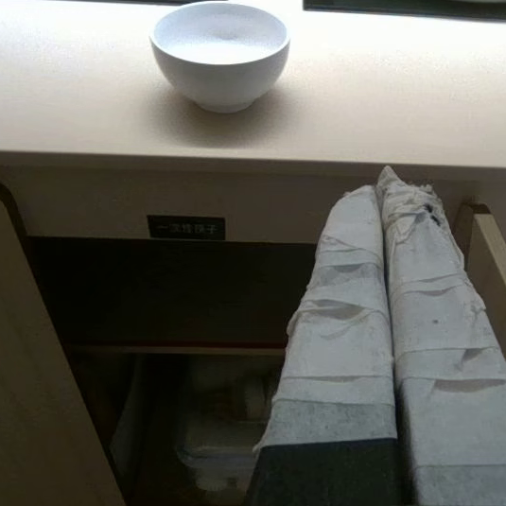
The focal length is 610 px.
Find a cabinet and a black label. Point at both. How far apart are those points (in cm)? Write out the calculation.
Cabinet: at (168, 307), depth ≈ 92.0 cm
Black label: at (186, 226), depth ≈ 55.4 cm
Offset in the image plane ≈ 16.3 cm
Depth offset = 92.0 - 55.4 = 36.6 cm
Distance = √(offset in the image plane² + depth offset²) = √(16.3² + 36.6²) = 40.1 cm
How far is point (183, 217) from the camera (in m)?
0.544
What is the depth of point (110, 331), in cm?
88.1
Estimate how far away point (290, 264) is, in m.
1.004
